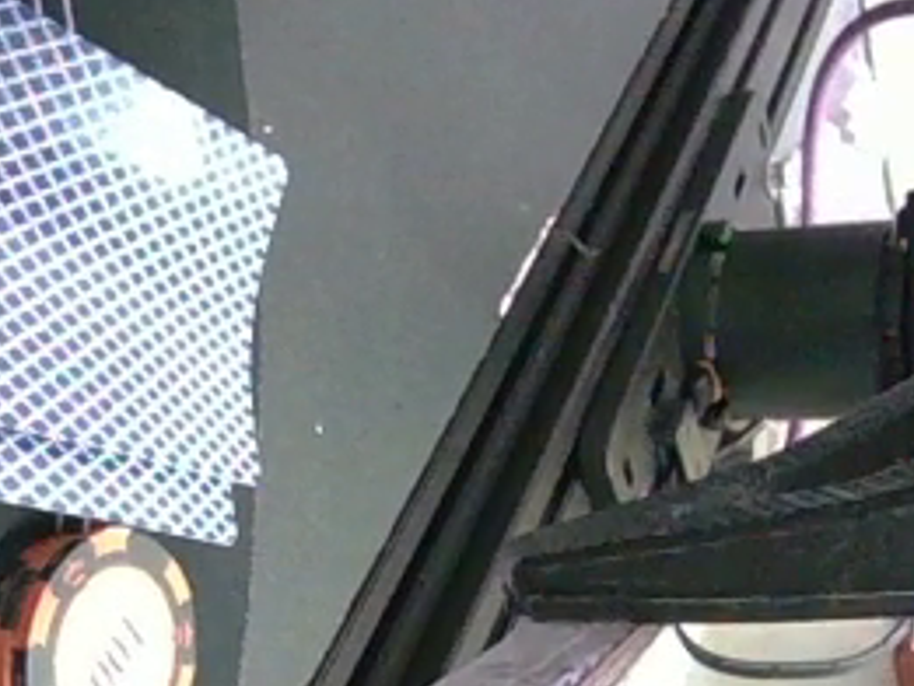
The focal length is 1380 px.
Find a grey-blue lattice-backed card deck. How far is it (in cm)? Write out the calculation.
Pixel: (75, 218)
Opposite edges: (50, 438), (130, 68)
Span in the image = √((130 - 50)² + (438 - 68)²) = 379 px
Physical span ≈ 6.0 cm
Distance from the camera = focal length · physical span / span in the image = 1380 · 6.0 / 379 = 21.8 cm
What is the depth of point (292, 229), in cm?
27.2
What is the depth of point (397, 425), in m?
0.31
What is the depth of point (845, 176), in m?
0.62
